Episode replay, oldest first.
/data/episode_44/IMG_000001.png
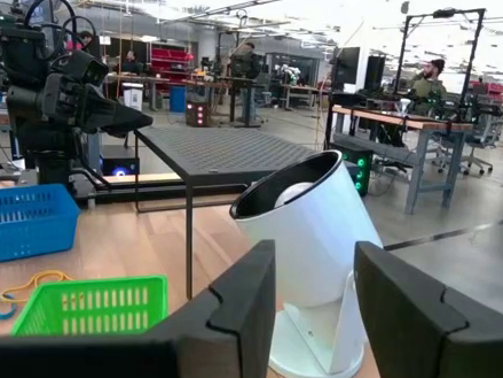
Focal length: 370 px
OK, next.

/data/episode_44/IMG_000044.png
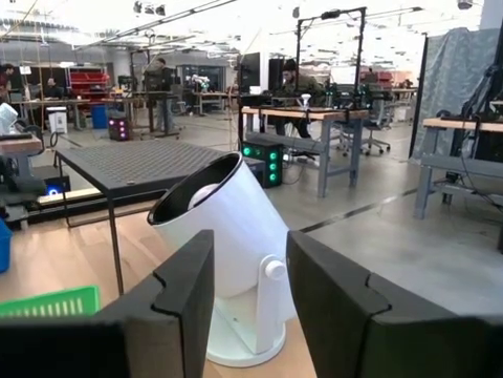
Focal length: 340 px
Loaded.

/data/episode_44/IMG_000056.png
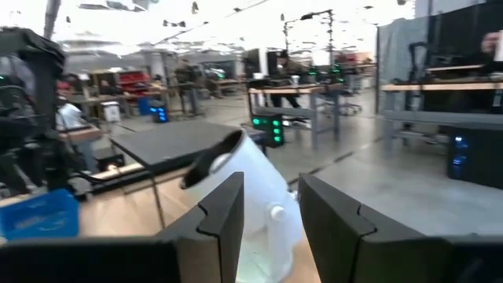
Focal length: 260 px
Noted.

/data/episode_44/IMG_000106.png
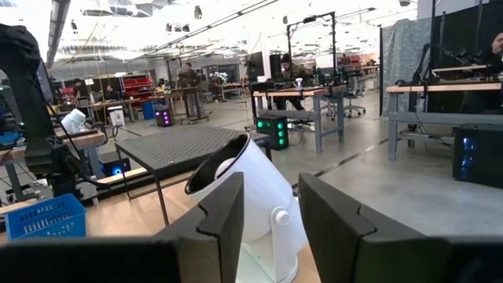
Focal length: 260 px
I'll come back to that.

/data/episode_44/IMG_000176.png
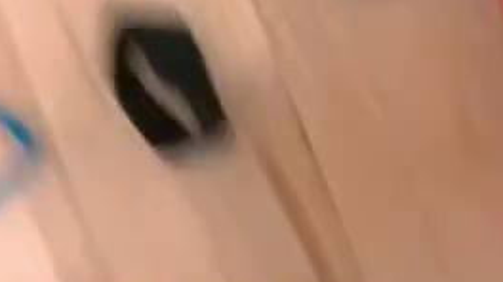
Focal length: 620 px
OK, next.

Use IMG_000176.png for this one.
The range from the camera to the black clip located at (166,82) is 22 cm.
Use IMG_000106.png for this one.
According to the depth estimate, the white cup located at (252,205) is 29 cm from the camera.
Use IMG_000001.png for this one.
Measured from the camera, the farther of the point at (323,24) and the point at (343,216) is the point at (323,24).
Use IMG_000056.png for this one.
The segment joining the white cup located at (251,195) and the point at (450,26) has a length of 427 cm.
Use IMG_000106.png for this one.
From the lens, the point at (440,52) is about 291 cm away.
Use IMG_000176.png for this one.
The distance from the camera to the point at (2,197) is 25 cm.
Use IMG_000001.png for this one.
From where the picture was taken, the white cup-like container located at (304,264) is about 29 cm away.
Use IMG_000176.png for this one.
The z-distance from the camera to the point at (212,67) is 22 cm.
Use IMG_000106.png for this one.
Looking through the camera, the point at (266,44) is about 481 cm away.
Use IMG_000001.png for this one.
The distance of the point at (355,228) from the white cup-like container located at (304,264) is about 5 cm.
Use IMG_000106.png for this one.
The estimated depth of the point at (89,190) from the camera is 67 cm.
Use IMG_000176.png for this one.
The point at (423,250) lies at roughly 20 cm from the camera.
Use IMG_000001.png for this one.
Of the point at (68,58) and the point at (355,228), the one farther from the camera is the point at (68,58).
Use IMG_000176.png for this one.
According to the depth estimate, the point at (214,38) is 22 cm from the camera.
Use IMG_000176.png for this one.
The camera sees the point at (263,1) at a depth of 21 cm.
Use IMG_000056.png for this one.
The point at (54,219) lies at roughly 45 cm from the camera.
